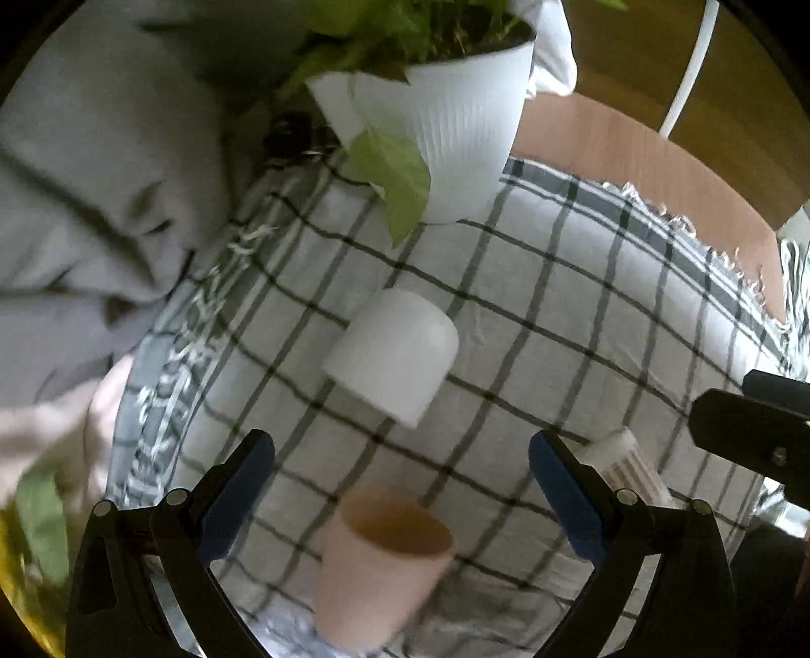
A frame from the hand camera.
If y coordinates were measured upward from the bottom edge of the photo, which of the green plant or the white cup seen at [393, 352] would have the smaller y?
the white cup

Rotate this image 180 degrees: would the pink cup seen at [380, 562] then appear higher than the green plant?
yes

